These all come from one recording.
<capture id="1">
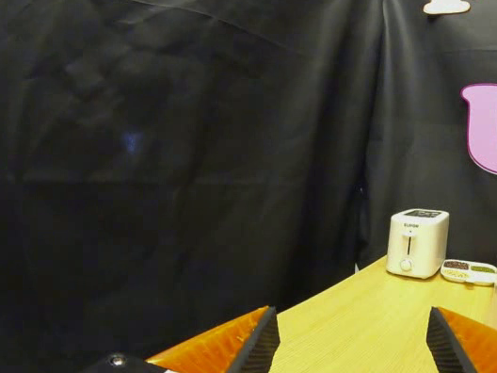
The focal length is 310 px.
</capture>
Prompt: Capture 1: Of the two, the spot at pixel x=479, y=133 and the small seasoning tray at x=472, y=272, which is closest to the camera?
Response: The small seasoning tray at x=472, y=272

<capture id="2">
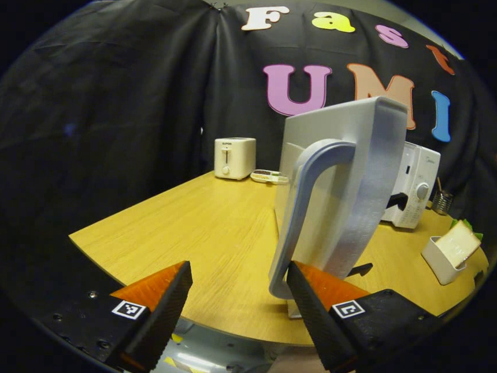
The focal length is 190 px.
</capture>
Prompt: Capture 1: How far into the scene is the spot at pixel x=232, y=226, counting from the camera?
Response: 0.589m

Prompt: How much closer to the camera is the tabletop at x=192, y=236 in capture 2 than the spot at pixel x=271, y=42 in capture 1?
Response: 0.317m

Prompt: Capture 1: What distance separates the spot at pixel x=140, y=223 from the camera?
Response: 0.485m

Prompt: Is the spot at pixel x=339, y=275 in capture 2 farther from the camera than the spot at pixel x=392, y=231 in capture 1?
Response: No

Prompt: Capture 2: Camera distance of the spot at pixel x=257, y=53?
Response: 0.686m

